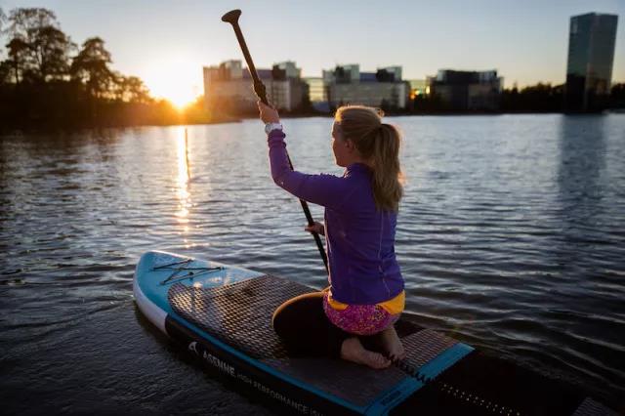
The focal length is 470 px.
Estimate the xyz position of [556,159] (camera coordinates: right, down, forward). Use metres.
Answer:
(13.66, -2.71, 26.25)

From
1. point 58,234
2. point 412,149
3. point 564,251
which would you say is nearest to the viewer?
point 564,251

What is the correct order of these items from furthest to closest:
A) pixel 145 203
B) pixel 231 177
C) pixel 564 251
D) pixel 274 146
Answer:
1. pixel 231 177
2. pixel 145 203
3. pixel 564 251
4. pixel 274 146

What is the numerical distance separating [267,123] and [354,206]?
3.57 ft

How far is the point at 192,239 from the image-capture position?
10672 mm

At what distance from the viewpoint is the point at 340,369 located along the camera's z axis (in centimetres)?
393

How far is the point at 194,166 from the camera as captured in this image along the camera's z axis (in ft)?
87.5

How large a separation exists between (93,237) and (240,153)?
24742mm

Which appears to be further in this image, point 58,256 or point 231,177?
point 231,177

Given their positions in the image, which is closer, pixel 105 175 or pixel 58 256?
pixel 58 256

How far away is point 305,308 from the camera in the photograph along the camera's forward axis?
398 centimetres

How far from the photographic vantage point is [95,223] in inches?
484

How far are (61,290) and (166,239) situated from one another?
10.8 feet

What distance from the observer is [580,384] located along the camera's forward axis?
4703 mm

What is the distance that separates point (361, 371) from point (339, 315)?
0.60m

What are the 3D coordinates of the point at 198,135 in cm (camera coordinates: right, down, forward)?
(-1669, -1068, 6869)

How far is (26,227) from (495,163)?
2157 centimetres

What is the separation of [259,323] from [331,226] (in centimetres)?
191

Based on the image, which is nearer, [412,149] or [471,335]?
[471,335]

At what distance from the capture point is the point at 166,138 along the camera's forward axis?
59.6 metres

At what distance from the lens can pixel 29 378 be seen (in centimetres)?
502

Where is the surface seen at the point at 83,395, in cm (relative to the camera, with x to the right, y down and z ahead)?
(-231, 189, 472)

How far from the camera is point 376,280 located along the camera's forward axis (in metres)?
3.48
